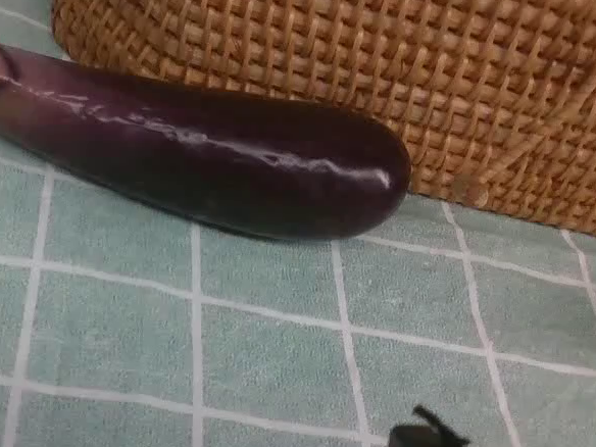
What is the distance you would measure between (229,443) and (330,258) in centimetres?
9.3

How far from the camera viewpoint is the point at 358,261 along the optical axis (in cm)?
32.8

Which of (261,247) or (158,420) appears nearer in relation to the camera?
(158,420)

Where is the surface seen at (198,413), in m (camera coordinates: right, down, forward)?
(-0.027, 0.053, 0.252)

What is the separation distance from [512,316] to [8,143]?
0.186 meters

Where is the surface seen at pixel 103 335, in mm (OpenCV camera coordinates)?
(-55, 32, 259)

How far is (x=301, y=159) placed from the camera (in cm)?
29.0

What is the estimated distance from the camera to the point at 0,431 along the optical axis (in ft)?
0.734

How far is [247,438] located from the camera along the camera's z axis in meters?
0.252

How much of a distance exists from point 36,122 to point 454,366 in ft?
0.510

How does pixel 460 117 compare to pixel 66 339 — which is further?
pixel 460 117

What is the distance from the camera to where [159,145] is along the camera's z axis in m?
0.279

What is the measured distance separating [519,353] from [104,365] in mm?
148

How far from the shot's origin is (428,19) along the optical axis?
28.7 cm

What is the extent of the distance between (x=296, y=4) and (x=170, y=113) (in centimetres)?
5.0

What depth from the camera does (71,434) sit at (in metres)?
0.231

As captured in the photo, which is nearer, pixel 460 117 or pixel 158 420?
pixel 158 420

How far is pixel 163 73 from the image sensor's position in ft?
0.995

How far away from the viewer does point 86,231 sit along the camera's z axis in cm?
28.7

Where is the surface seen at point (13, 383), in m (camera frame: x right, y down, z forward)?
(-0.075, 0.042, 0.235)

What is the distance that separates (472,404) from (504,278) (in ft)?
0.228
